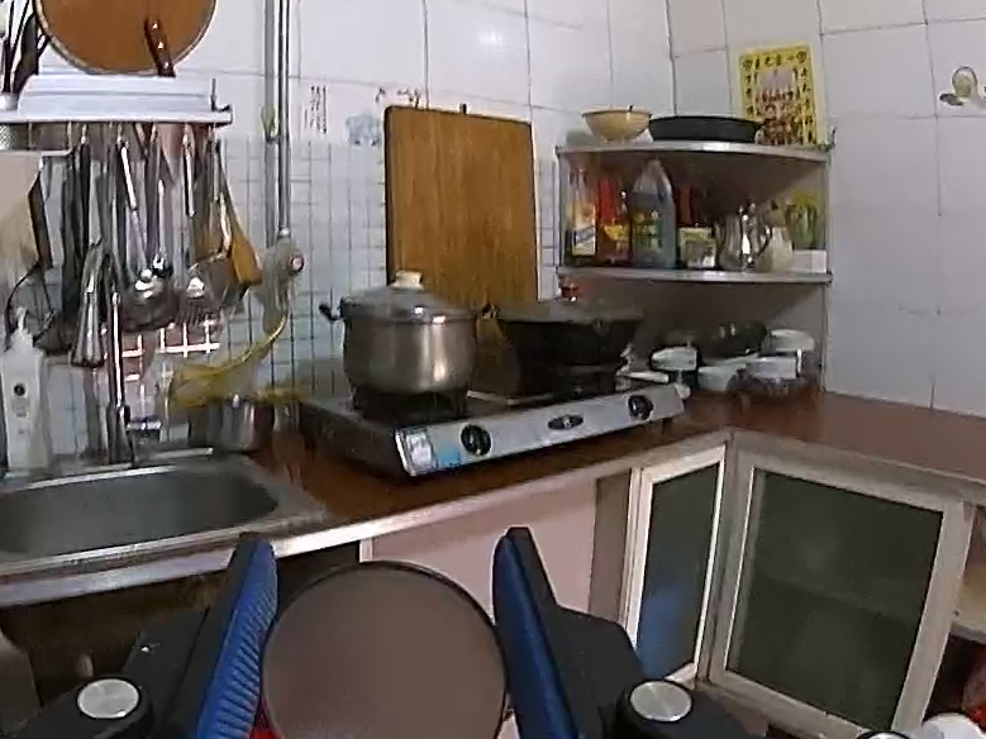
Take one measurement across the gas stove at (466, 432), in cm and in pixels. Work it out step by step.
Actual size: about 66.9 cm
Edge pixels: (307, 441), (651, 423)
Apparent size = sqrt((651 - 307)^2 + (441 - 423)^2) = 344 px
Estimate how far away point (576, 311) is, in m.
1.542
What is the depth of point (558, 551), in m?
1.398
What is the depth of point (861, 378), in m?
1.804
